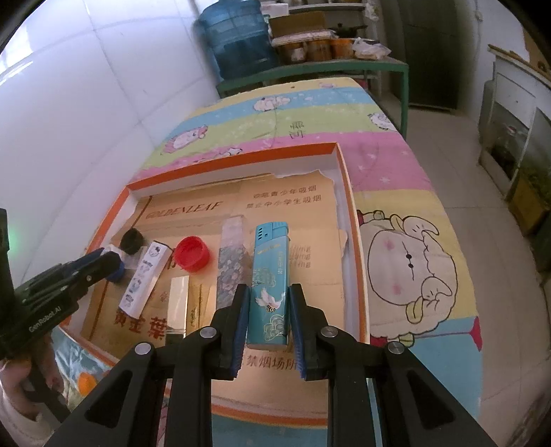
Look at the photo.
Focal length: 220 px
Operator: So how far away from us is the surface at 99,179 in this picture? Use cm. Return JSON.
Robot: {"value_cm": 31.3}
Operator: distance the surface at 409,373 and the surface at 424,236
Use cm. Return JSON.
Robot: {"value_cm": 13.3}
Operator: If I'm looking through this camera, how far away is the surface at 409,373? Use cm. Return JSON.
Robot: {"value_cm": 5.1}
